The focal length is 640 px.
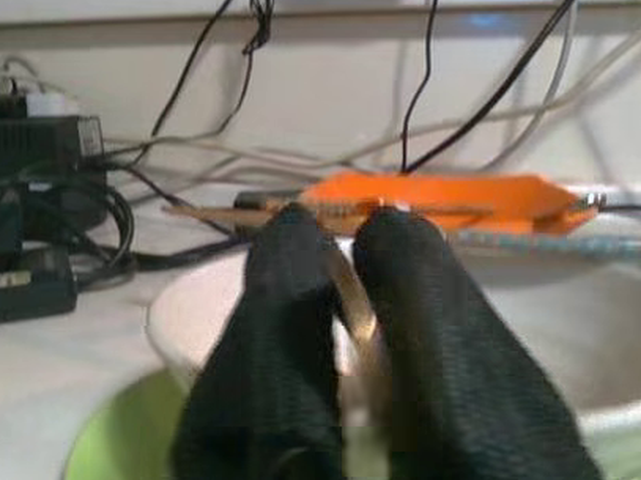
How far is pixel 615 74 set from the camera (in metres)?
0.60

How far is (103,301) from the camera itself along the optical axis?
430mm

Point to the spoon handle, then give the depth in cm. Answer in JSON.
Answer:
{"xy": [348, 295], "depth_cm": 8.7}

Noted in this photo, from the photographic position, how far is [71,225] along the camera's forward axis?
0.49 m

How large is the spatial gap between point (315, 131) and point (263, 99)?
2.49 inches

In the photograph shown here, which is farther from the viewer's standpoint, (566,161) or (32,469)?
(566,161)

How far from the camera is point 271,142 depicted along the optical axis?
25.78 inches

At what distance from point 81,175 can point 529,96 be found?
434 millimetres

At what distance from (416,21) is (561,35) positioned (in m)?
0.13

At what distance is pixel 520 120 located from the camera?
0.62 metres

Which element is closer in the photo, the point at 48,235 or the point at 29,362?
the point at 29,362

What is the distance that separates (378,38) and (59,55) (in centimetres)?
34.3

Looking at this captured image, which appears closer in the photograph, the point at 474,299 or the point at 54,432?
the point at 474,299

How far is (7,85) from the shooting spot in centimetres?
66.2

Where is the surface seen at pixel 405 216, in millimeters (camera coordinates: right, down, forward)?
(13, -4, 95)

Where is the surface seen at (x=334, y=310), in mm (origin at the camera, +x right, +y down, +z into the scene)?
(2, 9, 83)

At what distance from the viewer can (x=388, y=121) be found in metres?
0.63

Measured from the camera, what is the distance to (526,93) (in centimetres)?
60.9
